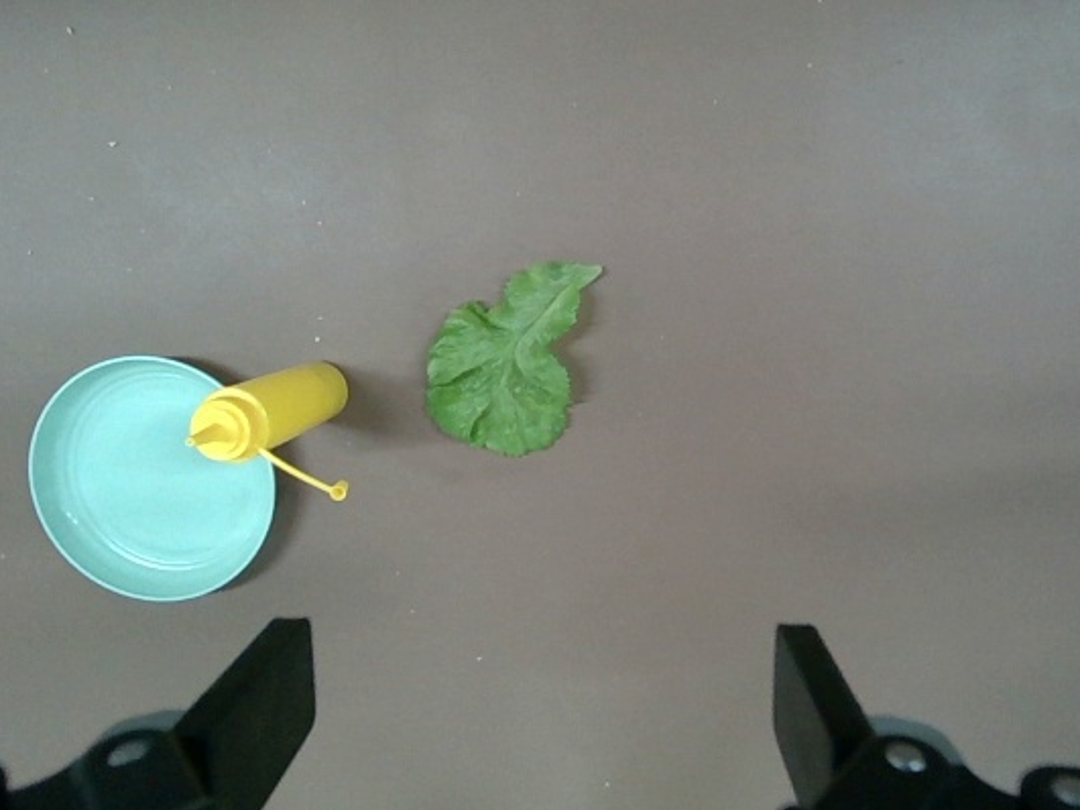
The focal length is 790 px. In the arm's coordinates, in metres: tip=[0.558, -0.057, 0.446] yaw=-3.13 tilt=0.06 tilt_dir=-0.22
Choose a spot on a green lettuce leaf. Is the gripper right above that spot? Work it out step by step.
Green lettuce leaf: pixel (507, 363)
Going straight down, the gripper lands at: (618, 374)
Offset right in the image ≈ -0.083 m
Offset up in the image ≈ 0.011 m
Image right, in the arm's axes = (cos(yaw), sin(yaw)) = (cos(-3.13), sin(-3.13)) = (-1.000, -0.012)
Image up, in the arm's axes = (-sin(yaw), cos(yaw)) = (0.012, -1.000)
Move = offset right · image right + offset up · image up = -0.083 · (-1.000, -0.012) + 0.011 · (0.012, -1.000) = (0.083, -0.010) m
Goal = tip + move = (0.558, -0.057) + (0.083, -0.010) = (0.641, -0.067) m
Distance to move = √(0.083² + (-0.010)²) = 0.084 m
Lined up (within 0.02 m)? 0.084 ≥ 0.02, so no
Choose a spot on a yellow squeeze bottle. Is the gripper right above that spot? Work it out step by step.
Yellow squeeze bottle: pixel (273, 410)
Going straight down, the gripper lands at: (618, 374)
Offset right in the image ≈ -0.214 m
Offset up in the image ≈ -0.007 m
Image right, in the arm's axes = (cos(yaw), sin(yaw)) = (cos(-3.13), sin(-3.13)) = (-1.000, -0.012)
Image up, in the arm's axes = (-sin(yaw), cos(yaw)) = (0.012, -1.000)
Move = offset right · image right + offset up · image up = -0.214 · (-1.000, -0.012) + (-0.007) · (0.012, -1.000) = (0.214, 0.010) m
Goal = tip + move = (0.558, -0.057) + (0.214, 0.010) = (0.772, -0.047) m
Distance to move = √(0.214² + 0.010²) = 0.214 m
Lined up (within 0.02 m)? 0.214 ≥ 0.02, so no
